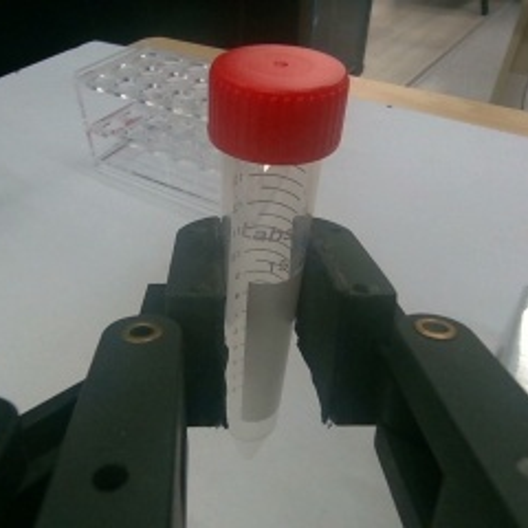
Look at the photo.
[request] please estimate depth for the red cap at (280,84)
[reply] 6.4 cm
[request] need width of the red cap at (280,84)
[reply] 1.9 cm
